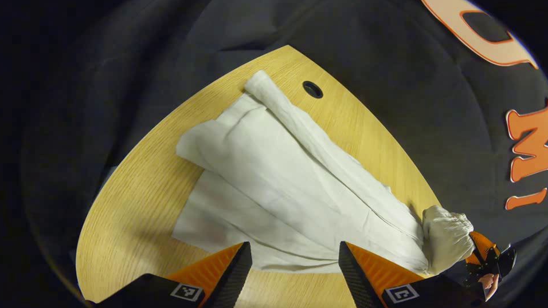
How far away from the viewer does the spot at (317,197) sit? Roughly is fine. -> Approximately 23 cm.
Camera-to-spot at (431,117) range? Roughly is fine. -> Approximately 37 cm.
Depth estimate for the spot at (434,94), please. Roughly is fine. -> Approximately 31 cm.
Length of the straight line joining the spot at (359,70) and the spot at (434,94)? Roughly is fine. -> Approximately 22 cm.
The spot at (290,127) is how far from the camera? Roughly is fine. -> Approximately 26 cm.
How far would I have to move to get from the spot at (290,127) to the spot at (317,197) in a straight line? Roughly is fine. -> Approximately 12 cm.
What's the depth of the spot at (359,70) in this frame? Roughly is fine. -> Approximately 40 cm.
